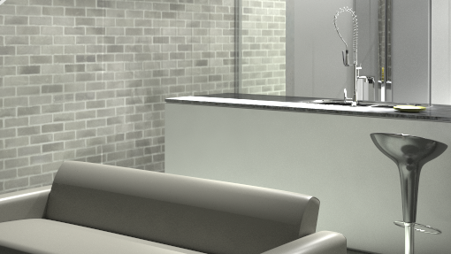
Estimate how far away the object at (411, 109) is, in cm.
540.4
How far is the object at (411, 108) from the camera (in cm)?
540.4
